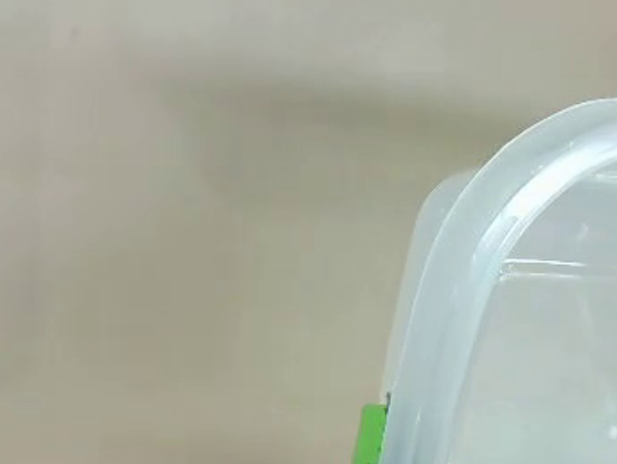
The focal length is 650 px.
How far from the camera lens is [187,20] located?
31.6 cm

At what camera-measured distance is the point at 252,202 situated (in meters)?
0.342

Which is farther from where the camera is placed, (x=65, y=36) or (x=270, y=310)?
(x=270, y=310)

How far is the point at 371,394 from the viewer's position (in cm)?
37.8

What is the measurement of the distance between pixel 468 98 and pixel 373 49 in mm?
60

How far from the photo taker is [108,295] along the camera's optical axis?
1.112 feet

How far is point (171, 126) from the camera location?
32.7cm

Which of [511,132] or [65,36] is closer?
[65,36]

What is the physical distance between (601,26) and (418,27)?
0.118 m

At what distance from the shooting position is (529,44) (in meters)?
0.348

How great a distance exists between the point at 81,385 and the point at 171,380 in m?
0.052

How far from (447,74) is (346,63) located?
5.6 centimetres

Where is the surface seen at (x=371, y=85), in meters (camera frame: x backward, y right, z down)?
(-0.339, 0.032, -0.078)

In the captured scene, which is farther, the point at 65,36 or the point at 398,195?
the point at 398,195

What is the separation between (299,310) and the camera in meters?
0.359

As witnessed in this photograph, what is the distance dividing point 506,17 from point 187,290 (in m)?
0.232

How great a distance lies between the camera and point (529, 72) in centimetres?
35.2

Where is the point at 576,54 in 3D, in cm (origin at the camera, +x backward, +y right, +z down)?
(-35.4, 15.6, -10.7)

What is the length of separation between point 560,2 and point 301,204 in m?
0.191

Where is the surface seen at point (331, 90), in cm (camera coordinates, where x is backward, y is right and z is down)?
(-33.7, 1.2, -7.4)

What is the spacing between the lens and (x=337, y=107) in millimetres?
339
